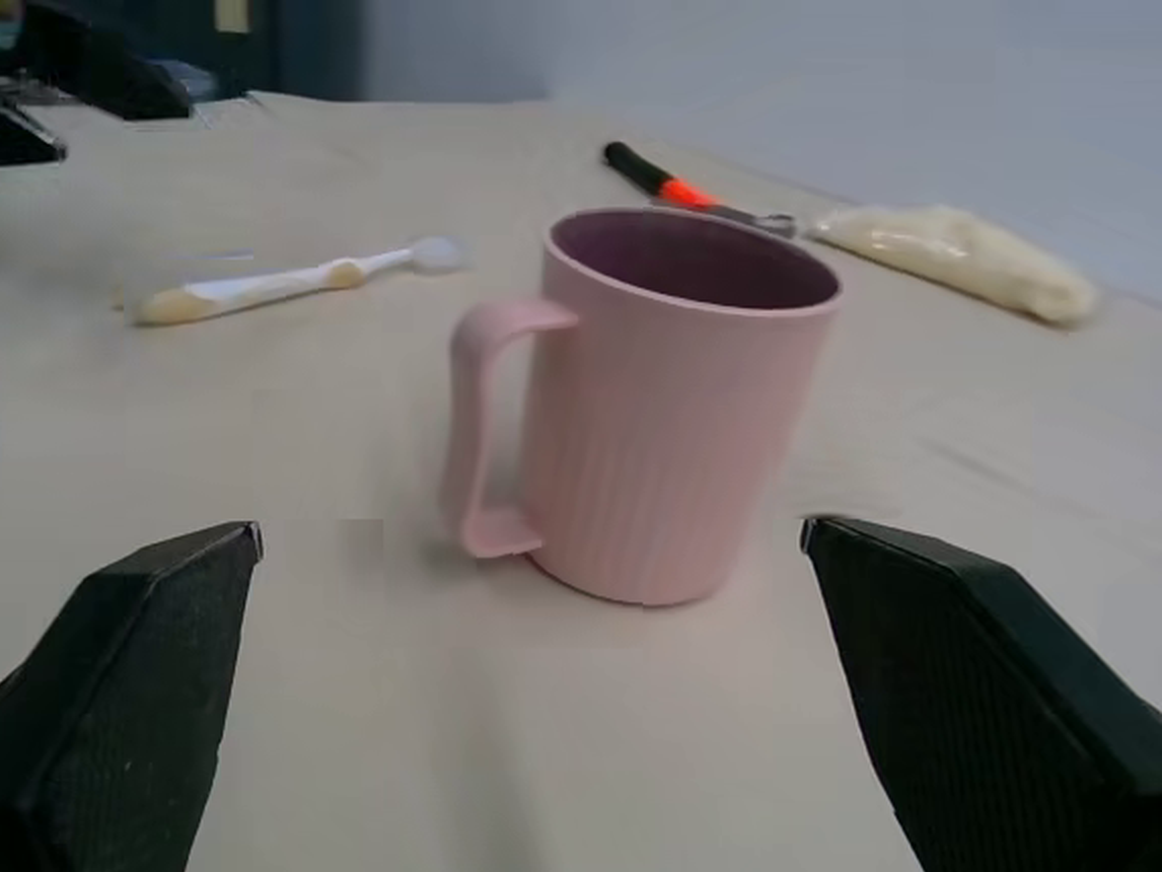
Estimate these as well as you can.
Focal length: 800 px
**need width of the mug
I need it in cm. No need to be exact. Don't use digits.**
Nine centimetres.

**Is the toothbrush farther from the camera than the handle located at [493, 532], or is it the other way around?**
The toothbrush.

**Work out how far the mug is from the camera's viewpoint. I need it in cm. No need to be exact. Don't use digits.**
Eighteen centimetres.

